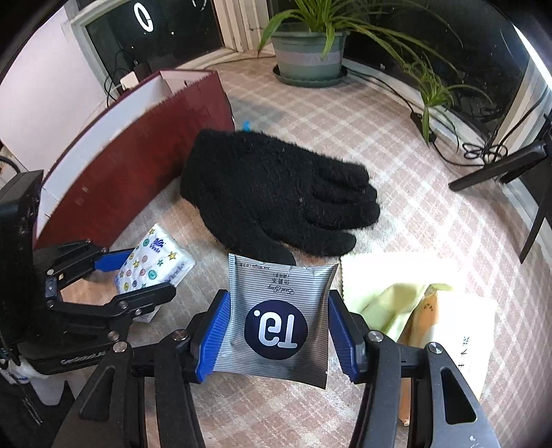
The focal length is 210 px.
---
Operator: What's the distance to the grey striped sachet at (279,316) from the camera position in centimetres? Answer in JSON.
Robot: {"result_cm": 10.9}
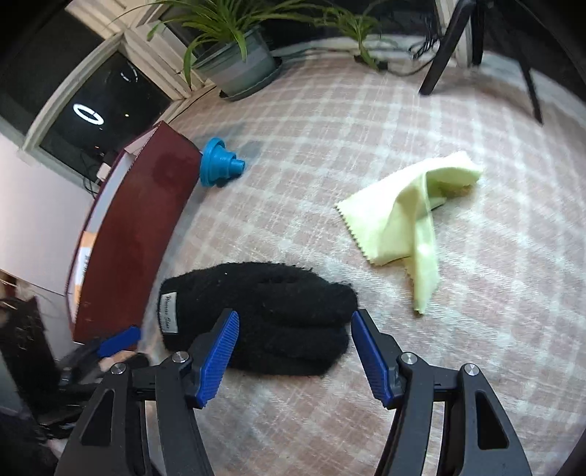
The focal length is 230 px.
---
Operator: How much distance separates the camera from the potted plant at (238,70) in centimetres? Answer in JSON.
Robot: {"result_cm": 29.1}
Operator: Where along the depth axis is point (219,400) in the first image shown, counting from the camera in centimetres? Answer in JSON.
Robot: {"result_cm": 14.4}
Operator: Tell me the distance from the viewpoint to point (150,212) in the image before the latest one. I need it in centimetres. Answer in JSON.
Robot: {"result_cm": 23.9}
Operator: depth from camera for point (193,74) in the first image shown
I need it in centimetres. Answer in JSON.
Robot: {"result_cm": 21.4}
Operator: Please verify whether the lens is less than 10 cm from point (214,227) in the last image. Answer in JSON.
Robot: {"result": false}
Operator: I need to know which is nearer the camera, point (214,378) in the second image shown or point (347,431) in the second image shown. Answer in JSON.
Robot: {"result": "point (214,378) in the second image shown"}
